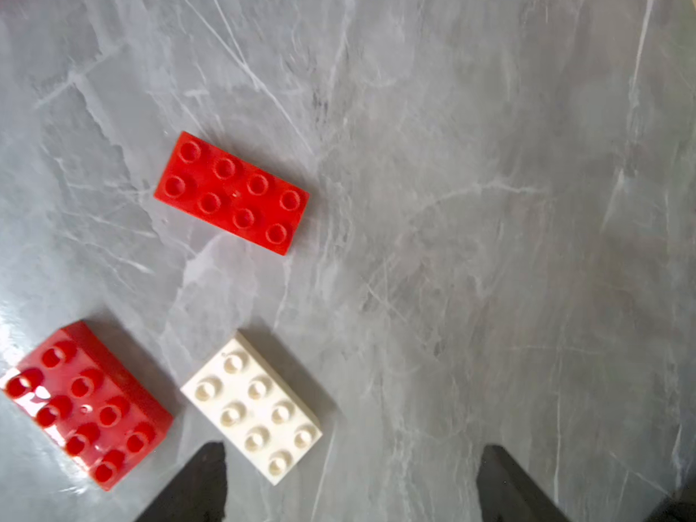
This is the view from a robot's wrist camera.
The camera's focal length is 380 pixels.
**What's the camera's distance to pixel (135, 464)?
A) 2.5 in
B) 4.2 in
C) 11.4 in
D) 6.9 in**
D)

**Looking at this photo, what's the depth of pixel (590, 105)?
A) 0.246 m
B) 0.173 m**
A)

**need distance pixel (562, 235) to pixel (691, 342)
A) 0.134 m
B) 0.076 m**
A)

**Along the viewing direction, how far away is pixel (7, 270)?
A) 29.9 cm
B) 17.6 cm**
B)

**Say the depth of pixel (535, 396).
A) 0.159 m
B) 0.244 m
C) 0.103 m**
B)

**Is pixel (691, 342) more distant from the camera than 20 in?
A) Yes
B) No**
B)

